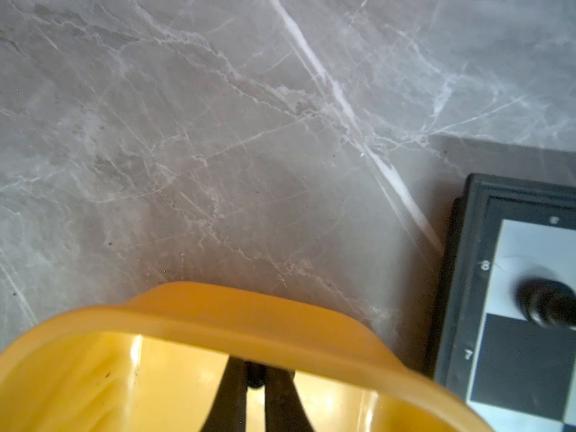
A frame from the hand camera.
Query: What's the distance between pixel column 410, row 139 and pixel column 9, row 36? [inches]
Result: roughly 9 in
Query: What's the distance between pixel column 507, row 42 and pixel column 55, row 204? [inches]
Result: roughly 10 in
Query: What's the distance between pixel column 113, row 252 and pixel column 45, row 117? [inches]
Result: roughly 3 in
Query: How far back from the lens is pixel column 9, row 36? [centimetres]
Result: roughly 12 cm
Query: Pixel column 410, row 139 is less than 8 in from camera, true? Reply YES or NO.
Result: YES
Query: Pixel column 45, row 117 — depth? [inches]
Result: roughly 5 in
